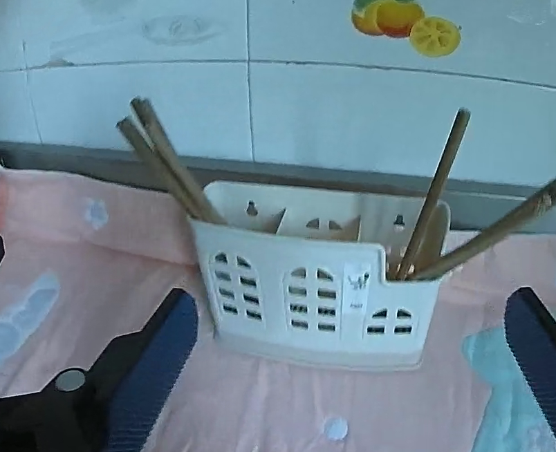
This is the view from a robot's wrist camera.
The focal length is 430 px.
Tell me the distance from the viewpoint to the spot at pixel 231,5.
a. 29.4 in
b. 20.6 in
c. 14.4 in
c
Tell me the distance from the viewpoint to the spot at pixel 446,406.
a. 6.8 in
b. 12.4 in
b
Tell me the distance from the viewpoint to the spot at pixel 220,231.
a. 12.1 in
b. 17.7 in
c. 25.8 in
a
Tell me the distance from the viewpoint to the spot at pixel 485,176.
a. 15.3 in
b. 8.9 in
a
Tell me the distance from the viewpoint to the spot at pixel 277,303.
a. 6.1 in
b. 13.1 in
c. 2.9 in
b
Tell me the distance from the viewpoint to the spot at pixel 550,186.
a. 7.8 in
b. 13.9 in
a
